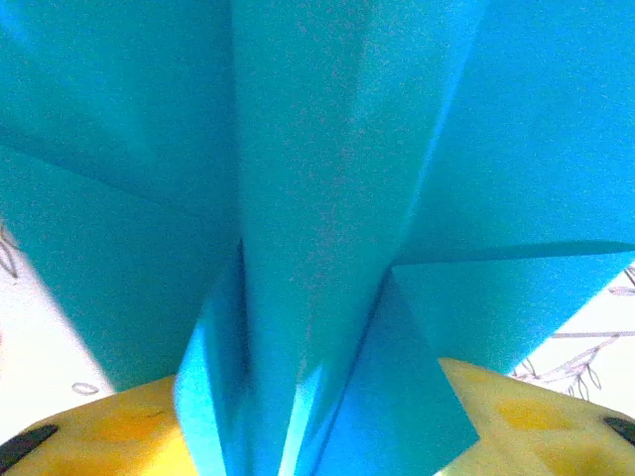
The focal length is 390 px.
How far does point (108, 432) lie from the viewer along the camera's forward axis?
0.217 ft

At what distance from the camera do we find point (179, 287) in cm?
8.4

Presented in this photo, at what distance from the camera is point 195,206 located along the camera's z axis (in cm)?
8.3

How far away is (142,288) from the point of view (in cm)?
8.4

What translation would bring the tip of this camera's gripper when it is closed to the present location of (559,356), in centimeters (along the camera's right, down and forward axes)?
(6.0, -0.4, 0.6)

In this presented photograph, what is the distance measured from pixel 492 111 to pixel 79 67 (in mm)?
83

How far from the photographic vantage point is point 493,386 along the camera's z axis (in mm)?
75

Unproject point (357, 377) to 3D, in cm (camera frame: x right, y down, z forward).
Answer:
(0.8, 3.2, 8.8)

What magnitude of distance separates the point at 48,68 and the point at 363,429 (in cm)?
10.1

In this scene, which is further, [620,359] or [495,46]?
[620,359]

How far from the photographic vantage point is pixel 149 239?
0.272 feet

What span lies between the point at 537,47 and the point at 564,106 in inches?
0.52

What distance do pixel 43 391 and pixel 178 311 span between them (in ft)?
0.15

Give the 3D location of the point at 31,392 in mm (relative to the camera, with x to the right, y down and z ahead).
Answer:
(-72, 38, 95)

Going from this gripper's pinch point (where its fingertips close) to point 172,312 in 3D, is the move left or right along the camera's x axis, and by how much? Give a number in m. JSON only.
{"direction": "left", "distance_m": 0.035}

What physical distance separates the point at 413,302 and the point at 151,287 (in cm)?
5.7

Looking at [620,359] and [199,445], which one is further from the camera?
[620,359]

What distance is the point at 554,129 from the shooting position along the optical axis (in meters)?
0.08

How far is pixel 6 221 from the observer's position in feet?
0.28

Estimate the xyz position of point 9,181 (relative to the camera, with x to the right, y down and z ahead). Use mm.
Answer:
(-67, -12, 82)

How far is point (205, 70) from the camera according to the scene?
0.246 ft

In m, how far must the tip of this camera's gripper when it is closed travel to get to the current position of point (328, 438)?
0.02

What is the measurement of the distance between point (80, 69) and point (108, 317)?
0.05m
